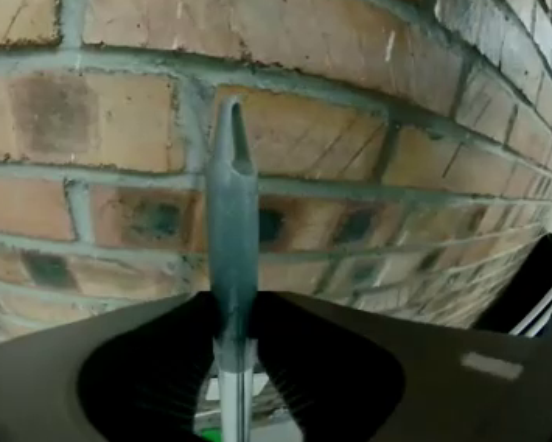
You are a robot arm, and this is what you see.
[request] Depth estimate for the broom handle near <230, 240>, please.
a) 26.4 centimeters
b) 17.8 centimeters
c) 12.1 centimeters
d) 8.2 centimeters
[reply] d
[request] What distance separates point <190, 98> from the camera?
a) 18.6 centimeters
b) 9.5 centimeters
[reply] b
[request] Taking depth into account, what's the distance between the broom handle near <230, 240> and point <316, 69>?
a) 34.7 centimeters
b) 18.1 centimeters
c) 9.4 centimeters
[reply] c
[request] Tell me the distance between point <190, 98> and point <62, 185>.
a) 4.2 centimeters
b) 2.0 centimeters
c) 0.9 centimeters
d) 8.9 centimeters
[reply] d
